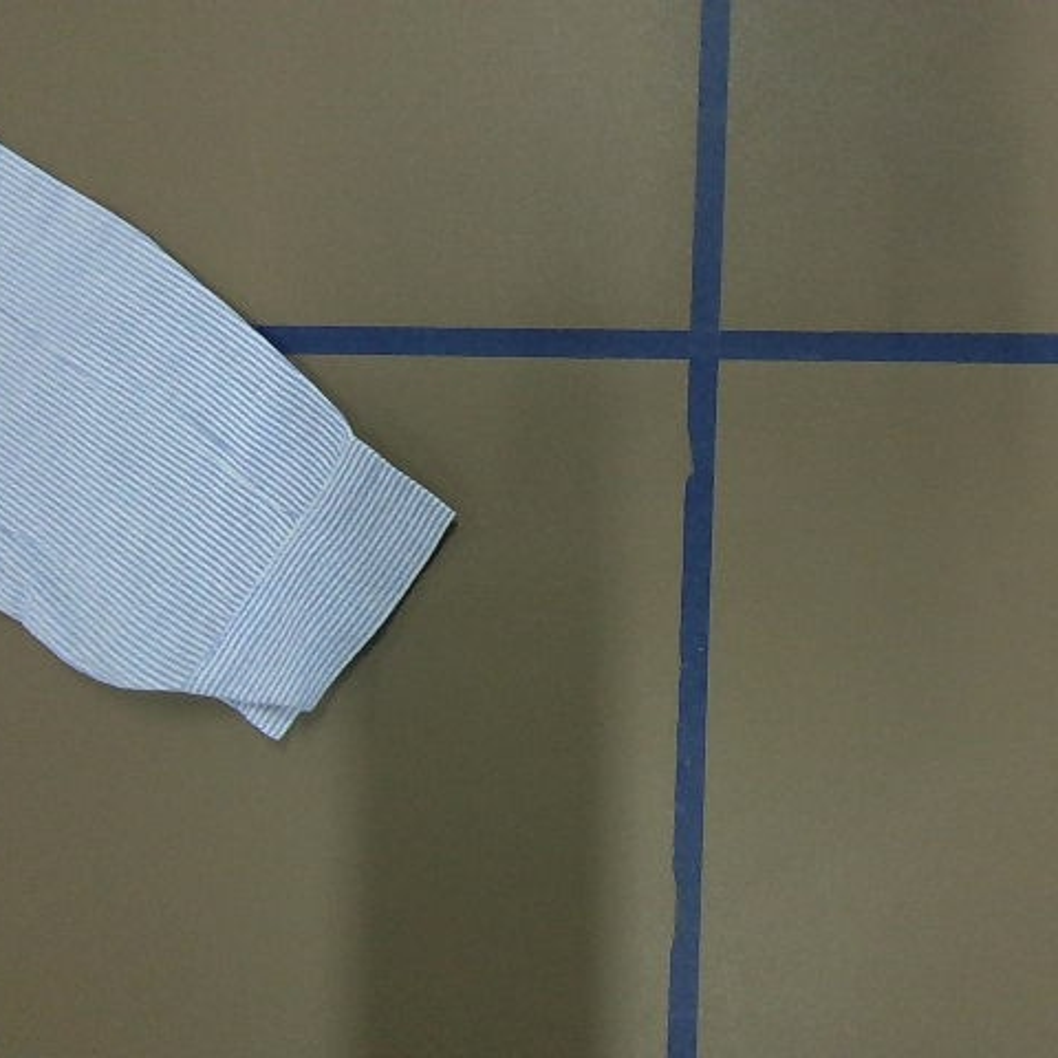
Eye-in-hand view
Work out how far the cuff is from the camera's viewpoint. 35.3 cm
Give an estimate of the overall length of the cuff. 10.2 cm
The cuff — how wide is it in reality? 4.2 cm
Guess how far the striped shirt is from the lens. 36.1 cm
